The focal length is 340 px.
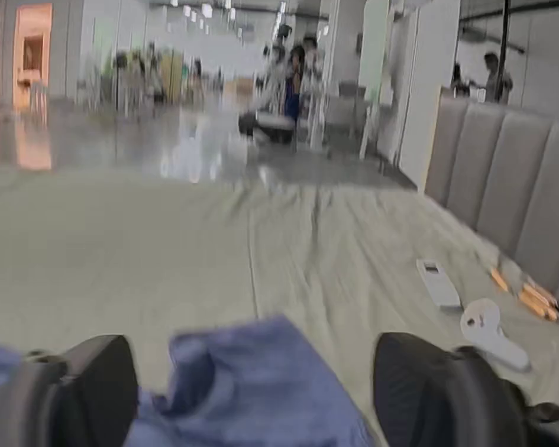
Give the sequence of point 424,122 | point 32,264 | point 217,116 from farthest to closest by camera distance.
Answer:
point 217,116 → point 424,122 → point 32,264

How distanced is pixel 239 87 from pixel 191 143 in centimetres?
340.5

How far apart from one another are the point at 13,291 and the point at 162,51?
714.5cm

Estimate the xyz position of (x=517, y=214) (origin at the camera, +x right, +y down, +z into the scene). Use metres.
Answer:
(0.557, -0.009, 0.663)

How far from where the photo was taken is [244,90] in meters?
6.62

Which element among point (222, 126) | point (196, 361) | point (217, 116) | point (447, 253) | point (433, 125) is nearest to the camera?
point (196, 361)

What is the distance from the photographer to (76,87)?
5.67 m

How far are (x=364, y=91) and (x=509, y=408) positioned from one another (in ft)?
13.09

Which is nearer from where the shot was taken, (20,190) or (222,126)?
(20,190)

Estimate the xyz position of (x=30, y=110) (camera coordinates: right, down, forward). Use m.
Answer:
(-4.756, -2.084, 4.980)

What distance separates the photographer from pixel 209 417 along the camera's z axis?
30.6cm

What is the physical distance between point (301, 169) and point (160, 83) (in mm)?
4748

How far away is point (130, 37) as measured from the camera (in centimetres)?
603.0

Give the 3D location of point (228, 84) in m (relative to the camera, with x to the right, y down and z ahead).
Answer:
(-1.051, -2.904, 6.580)

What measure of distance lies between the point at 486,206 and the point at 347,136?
4.54m

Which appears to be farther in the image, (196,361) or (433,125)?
(433,125)

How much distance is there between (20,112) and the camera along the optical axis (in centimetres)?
483.9

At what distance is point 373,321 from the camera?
0.49 meters

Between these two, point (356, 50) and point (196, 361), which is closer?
point (196, 361)

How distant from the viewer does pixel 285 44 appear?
396.3cm

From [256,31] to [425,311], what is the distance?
7399 mm

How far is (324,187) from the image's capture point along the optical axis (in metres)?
1.06

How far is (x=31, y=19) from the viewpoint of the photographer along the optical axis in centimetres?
498.8
